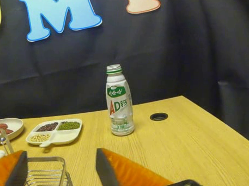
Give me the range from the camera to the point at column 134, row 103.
~806 millimeters.
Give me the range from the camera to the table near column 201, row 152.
~325 millimeters.
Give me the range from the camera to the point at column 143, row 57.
~774 millimeters.
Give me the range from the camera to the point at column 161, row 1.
~738 millimeters.
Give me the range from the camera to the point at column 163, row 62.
~791 millimeters.
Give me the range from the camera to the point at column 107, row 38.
~738 millimeters.
